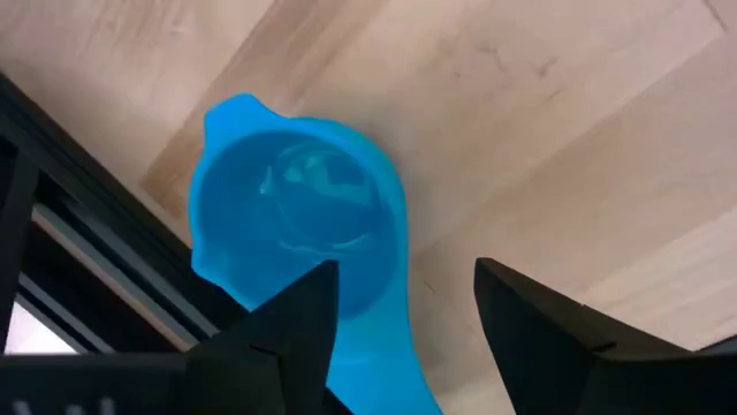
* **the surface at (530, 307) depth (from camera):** 7 centimetres.
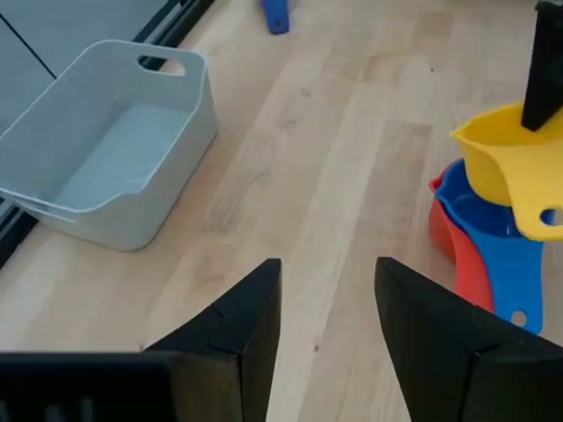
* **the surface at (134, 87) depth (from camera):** 43 centimetres.
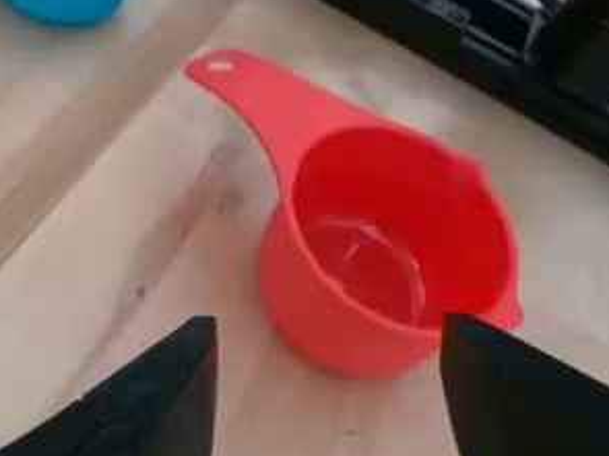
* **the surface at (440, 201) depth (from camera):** 26 centimetres.
